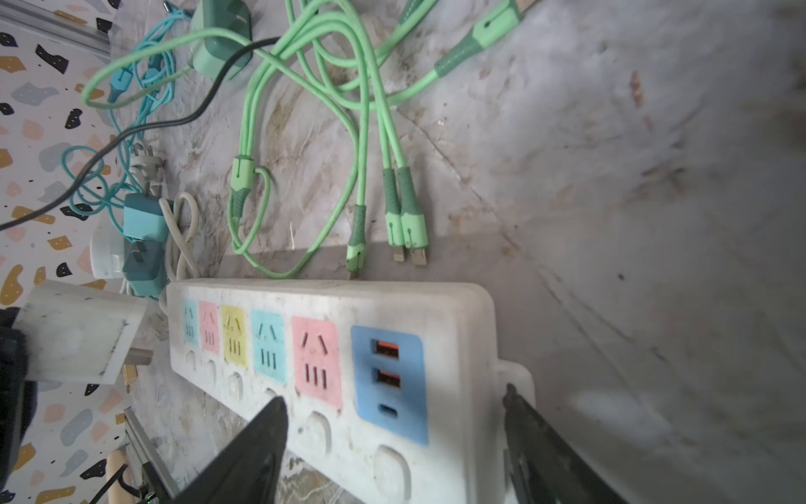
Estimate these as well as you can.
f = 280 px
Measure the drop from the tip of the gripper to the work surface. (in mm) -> 32 mm
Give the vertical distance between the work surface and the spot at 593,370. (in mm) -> 0 mm
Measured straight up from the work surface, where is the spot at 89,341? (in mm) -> 86 mm
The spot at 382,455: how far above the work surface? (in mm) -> 34 mm
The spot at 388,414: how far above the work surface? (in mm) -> 33 mm
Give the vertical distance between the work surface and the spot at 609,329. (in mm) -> 0 mm
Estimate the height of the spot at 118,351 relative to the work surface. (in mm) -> 73 mm
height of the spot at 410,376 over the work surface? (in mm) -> 33 mm
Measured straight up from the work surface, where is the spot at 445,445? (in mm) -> 32 mm
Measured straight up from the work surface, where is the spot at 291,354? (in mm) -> 33 mm
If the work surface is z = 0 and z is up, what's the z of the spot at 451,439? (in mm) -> 32 mm
